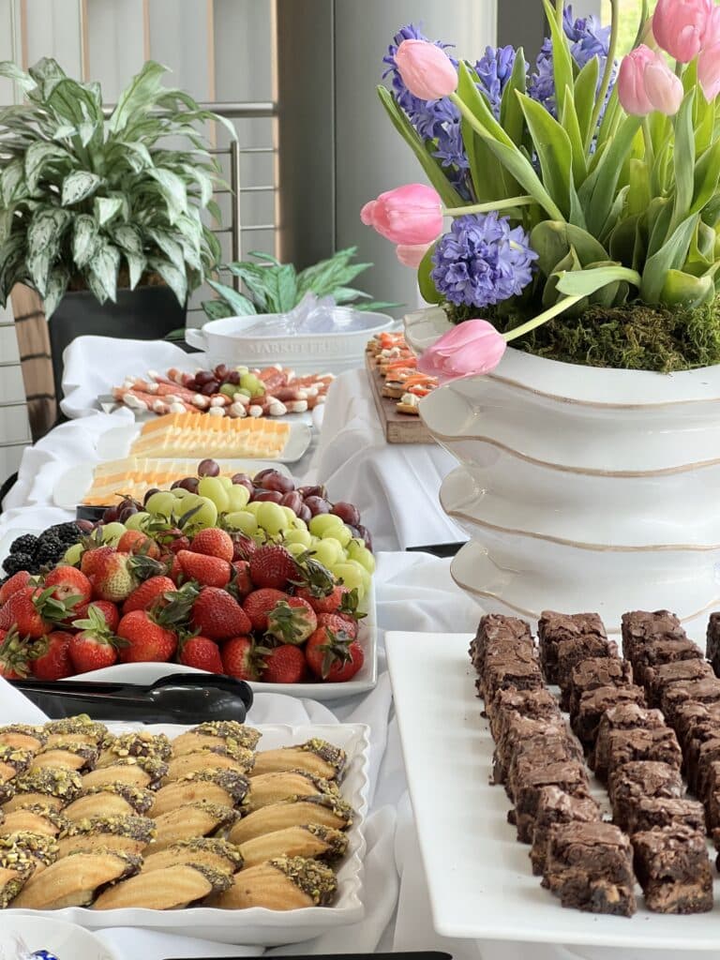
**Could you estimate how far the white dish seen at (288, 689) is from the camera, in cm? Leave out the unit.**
141.2

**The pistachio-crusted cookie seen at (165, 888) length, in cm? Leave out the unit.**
8.1

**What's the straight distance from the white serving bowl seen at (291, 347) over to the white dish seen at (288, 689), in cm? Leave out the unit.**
162.0

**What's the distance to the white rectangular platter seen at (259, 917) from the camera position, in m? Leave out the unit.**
1.073

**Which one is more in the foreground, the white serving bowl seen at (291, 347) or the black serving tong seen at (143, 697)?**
black serving tong

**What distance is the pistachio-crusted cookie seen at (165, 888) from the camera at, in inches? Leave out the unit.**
42.5

